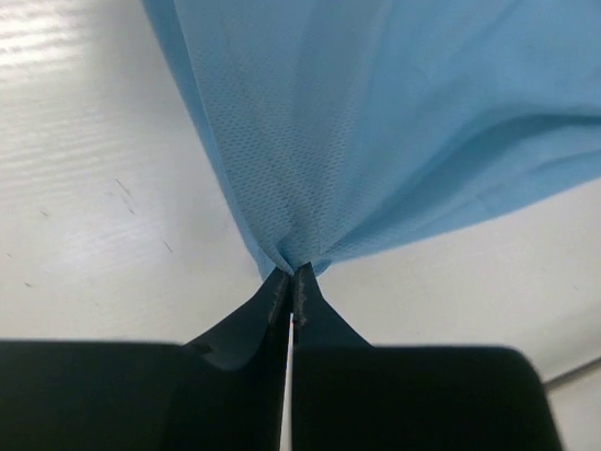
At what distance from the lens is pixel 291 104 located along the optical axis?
21.6 centimetres

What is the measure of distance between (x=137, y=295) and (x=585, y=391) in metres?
0.504

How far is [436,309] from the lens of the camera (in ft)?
1.122

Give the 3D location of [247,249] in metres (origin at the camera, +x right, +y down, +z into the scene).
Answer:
(-0.032, 0.014, 0.262)

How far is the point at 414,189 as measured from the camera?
0.266 meters

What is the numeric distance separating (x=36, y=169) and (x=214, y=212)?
8.8cm

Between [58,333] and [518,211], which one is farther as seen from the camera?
[518,211]

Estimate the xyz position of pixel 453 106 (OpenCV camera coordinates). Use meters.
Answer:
(0.090, -0.070, 0.250)

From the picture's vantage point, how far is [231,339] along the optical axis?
0.081 m

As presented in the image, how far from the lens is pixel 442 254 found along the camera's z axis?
0.316 meters

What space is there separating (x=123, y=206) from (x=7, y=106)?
0.067 meters

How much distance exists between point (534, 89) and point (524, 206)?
0.093 metres

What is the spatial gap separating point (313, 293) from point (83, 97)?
154 millimetres

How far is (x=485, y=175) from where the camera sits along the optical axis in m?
0.278

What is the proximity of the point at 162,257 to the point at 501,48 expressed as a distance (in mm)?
231

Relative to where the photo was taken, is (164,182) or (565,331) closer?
(164,182)

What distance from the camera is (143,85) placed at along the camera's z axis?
202mm

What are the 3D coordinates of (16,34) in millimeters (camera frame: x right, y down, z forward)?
(-118, -79, 178)

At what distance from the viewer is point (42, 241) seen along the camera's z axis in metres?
0.222

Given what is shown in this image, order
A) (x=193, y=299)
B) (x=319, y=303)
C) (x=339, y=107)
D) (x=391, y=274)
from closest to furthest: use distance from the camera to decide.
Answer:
(x=319, y=303) → (x=339, y=107) → (x=193, y=299) → (x=391, y=274)

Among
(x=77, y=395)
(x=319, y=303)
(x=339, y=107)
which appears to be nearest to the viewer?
(x=77, y=395)

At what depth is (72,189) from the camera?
0.703 ft

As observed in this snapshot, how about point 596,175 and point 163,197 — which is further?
point 596,175
